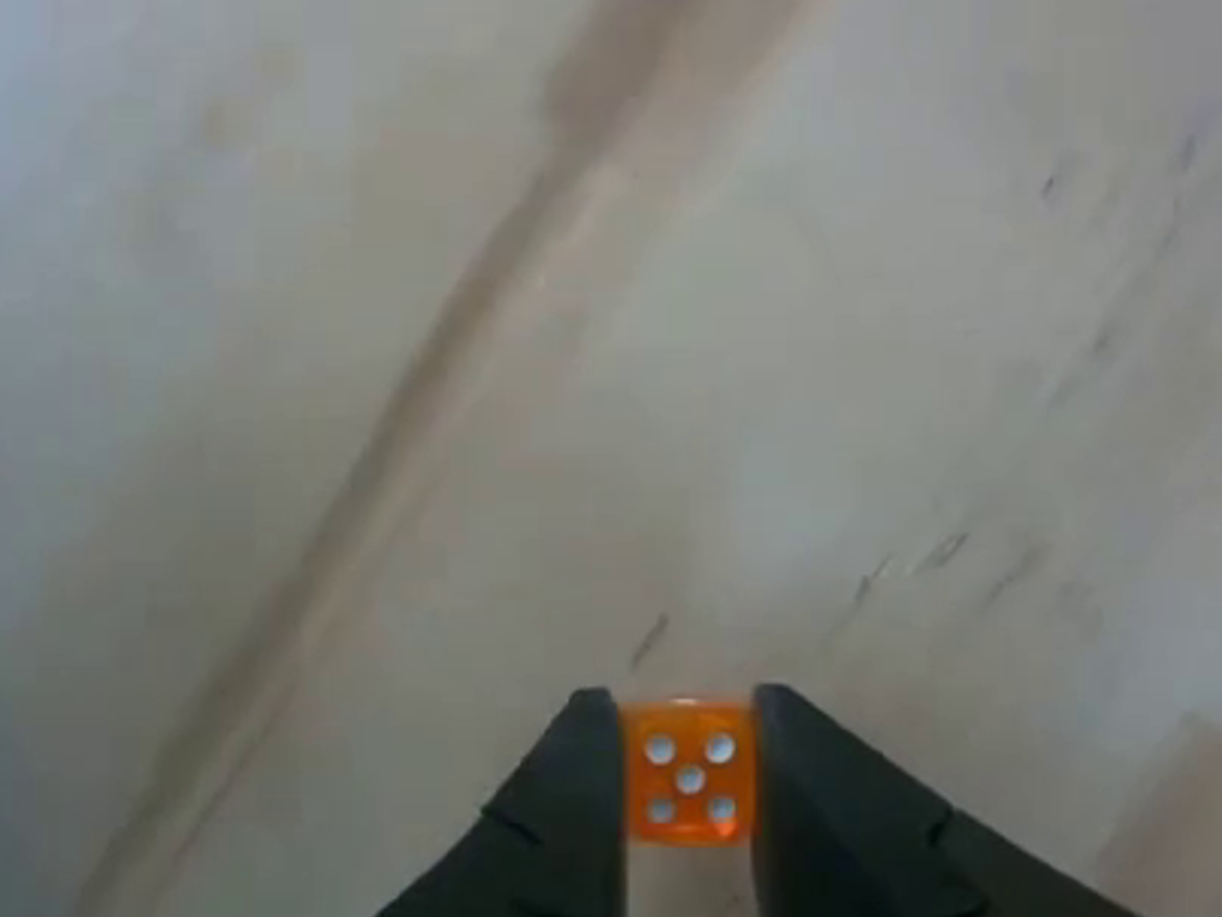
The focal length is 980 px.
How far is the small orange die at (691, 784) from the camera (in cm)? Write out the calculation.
Actual size: about 1.4 cm
Opposite edges: (687, 699), (695, 844)
Size in pixels = sqrt((695 - 687)^2 + (844 - 699)^2) = 145 px
Distance from the camera = focal length * actual size / size in pixels = 980 * 1.4 / 145 = 9.5 cm
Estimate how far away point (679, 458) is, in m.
0.121
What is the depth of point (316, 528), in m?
0.121
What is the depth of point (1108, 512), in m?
0.119
